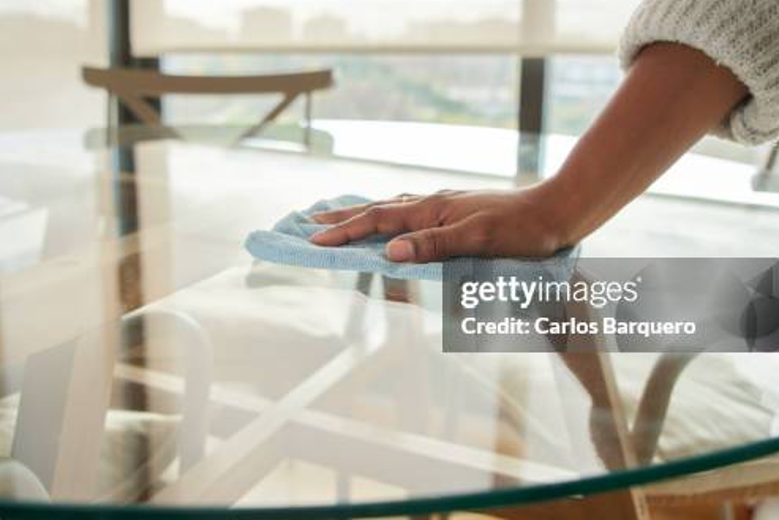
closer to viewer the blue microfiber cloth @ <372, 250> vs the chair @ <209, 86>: the blue microfiber cloth
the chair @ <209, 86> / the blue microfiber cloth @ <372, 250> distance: 103 centimeters
